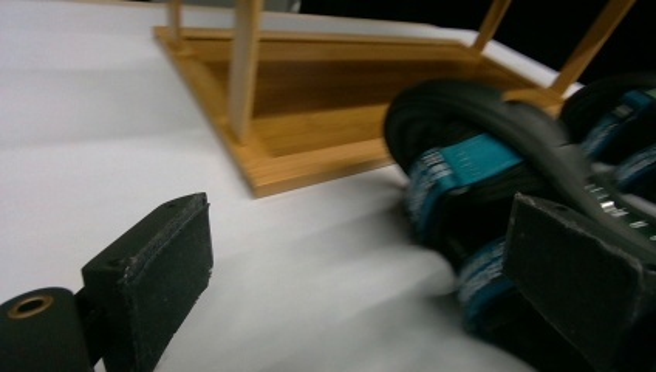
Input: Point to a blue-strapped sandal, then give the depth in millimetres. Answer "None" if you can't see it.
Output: (x=497, y=192), 140 millimeters
